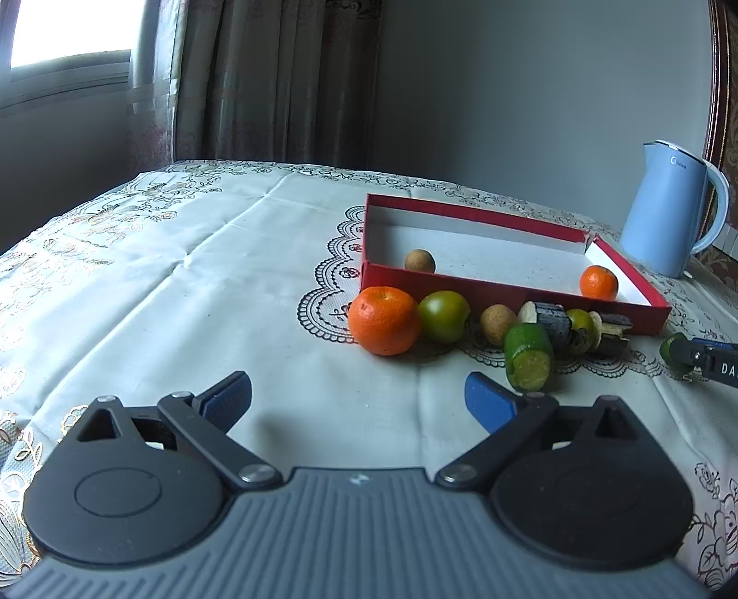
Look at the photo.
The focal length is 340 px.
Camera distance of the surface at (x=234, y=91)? 658 millimeters
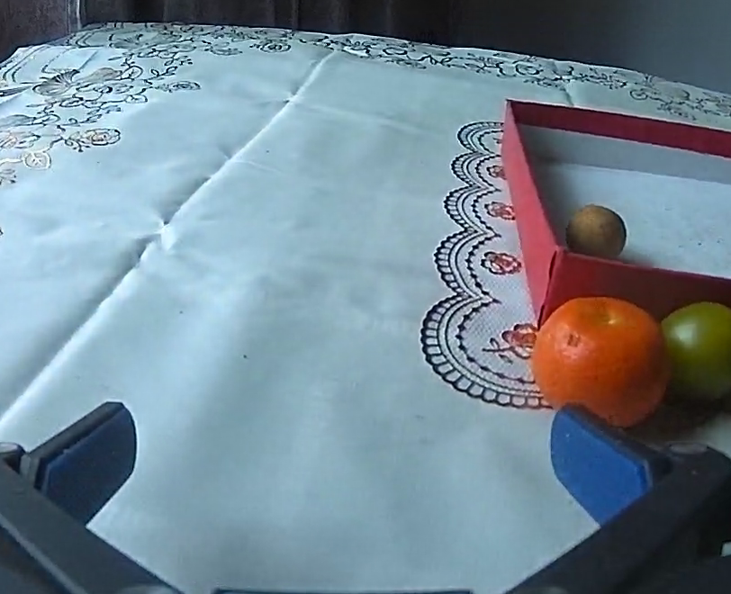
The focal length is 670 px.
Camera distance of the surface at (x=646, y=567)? 70 millimeters
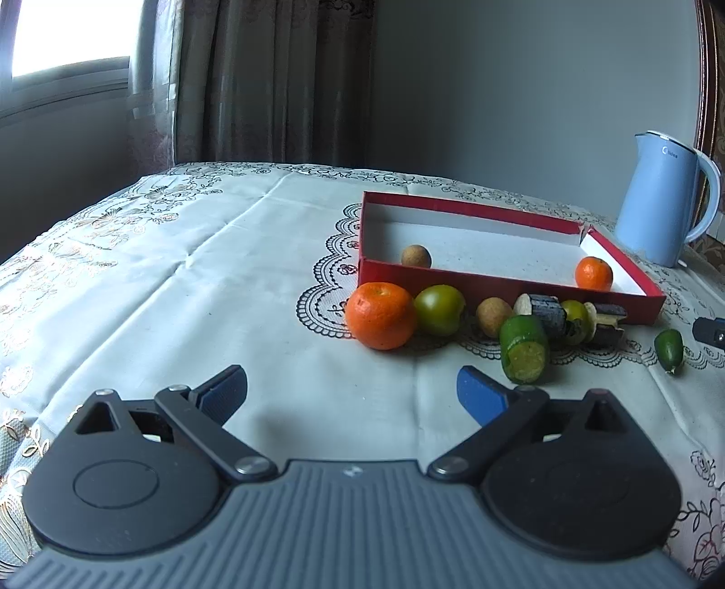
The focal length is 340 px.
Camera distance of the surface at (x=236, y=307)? 228 millimeters
